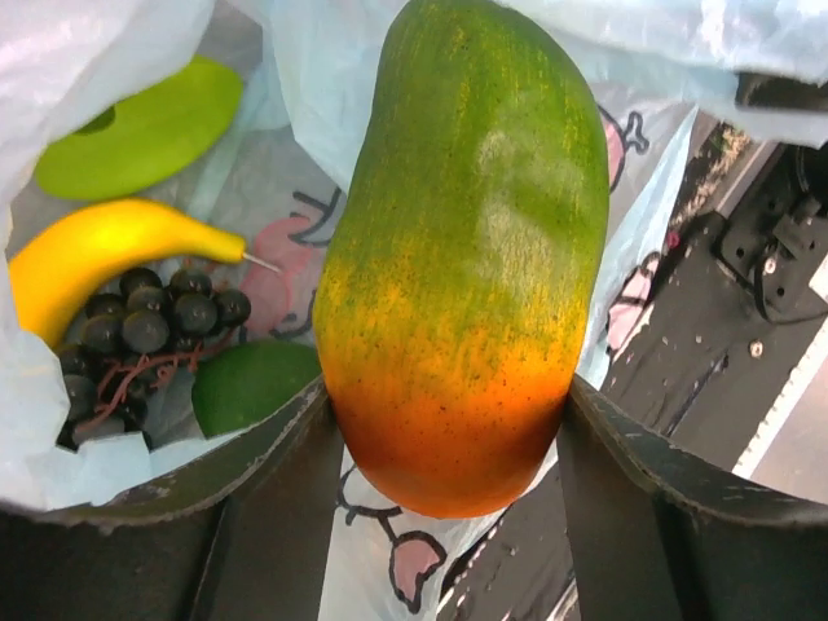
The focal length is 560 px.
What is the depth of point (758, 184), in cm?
36.5
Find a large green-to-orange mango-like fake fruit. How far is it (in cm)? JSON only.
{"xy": [472, 247], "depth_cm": 11.0}
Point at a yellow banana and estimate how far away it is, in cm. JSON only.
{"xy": [97, 251], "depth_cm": 25.0}
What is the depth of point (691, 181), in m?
0.370
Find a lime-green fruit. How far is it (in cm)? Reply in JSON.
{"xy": [140, 130], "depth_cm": 24.9}
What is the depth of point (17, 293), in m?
0.236
